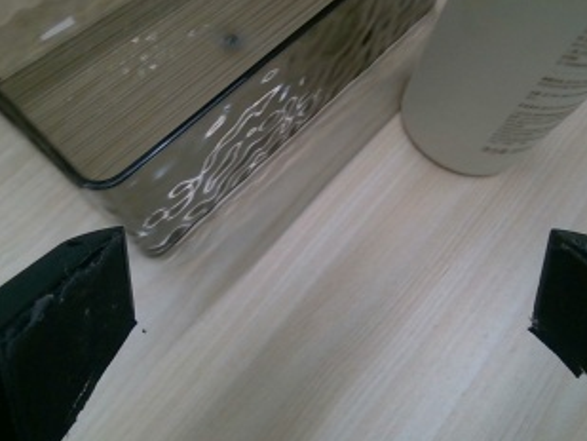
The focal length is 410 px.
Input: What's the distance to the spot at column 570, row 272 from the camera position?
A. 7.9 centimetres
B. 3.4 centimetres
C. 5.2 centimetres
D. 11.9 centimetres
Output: A.
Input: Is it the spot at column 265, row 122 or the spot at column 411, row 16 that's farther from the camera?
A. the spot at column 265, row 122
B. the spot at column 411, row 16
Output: B.
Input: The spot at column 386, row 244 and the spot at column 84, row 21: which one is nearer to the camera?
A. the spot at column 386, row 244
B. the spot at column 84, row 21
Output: A.
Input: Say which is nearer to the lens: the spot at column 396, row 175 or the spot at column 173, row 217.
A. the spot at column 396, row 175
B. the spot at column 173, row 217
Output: B.
